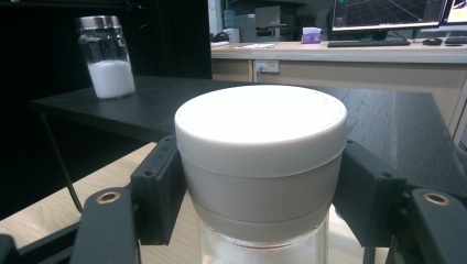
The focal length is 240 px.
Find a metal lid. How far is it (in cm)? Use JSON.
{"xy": [98, 22], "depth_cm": 28.4}
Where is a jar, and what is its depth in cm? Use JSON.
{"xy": [101, 40], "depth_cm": 29.0}
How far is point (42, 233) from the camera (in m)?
0.399
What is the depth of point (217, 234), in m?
0.078
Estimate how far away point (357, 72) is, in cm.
129.3
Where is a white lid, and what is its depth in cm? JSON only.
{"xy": [261, 147], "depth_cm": 6.1}
